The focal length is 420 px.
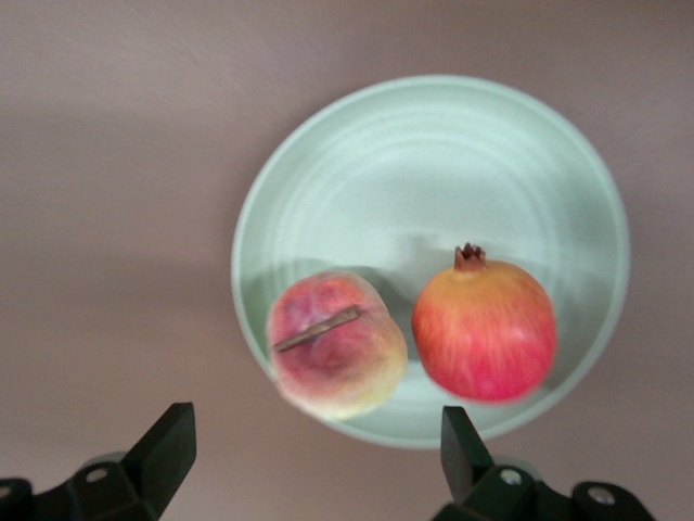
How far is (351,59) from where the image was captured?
239 mm

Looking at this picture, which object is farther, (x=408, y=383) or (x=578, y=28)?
(x=408, y=383)

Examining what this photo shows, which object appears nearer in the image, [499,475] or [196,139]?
[499,475]

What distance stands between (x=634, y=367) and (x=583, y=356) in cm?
4.7

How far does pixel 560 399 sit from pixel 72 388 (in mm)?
349

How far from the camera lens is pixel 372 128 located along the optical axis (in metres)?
0.241

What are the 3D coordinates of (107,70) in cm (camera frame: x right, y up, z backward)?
(-14.3, 11.4, -24.6)

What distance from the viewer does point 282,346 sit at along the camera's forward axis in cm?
21.7

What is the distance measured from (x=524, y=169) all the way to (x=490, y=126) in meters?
0.033

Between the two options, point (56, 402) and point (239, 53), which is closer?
point (239, 53)

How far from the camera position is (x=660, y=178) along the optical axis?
0.806 feet

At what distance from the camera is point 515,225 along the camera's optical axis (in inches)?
10.15

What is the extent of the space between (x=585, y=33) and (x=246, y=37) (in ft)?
0.620

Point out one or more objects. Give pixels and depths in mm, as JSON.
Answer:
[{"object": "red fruit", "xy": [485, 331], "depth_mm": 211}, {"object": "peach-coloured fruit", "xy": [337, 343], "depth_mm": 212}]

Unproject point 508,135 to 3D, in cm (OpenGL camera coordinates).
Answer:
(9.0, 7.3, -23.9)

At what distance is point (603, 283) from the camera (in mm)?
247

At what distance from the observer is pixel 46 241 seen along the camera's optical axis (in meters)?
0.277

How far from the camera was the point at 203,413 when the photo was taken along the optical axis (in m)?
0.308
